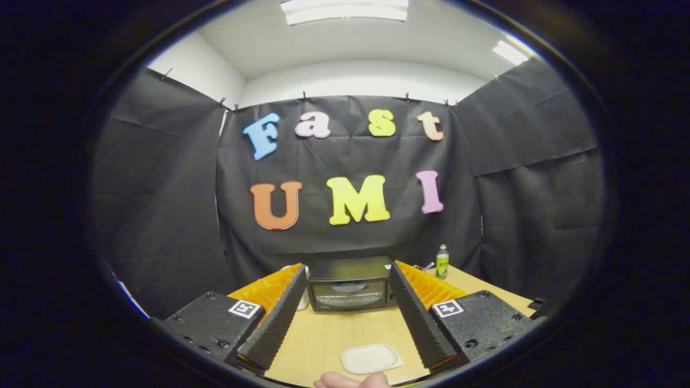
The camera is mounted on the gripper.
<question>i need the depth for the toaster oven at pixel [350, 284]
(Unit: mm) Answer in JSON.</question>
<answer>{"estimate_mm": 501}</answer>
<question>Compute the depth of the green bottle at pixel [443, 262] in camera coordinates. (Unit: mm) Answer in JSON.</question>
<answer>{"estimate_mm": 677}</answer>
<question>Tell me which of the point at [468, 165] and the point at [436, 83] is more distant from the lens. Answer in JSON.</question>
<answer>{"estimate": "point at [436, 83]"}</answer>
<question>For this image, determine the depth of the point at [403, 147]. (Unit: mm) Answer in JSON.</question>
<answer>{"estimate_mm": 1078}</answer>
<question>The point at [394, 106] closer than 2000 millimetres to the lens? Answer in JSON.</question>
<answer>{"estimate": true}</answer>
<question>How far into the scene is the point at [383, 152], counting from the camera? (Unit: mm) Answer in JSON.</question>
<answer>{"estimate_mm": 1068}</answer>
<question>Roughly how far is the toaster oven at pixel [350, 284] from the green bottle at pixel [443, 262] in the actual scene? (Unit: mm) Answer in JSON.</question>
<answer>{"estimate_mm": 458}</answer>
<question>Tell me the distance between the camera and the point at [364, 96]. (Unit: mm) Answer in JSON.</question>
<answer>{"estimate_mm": 1122}</answer>
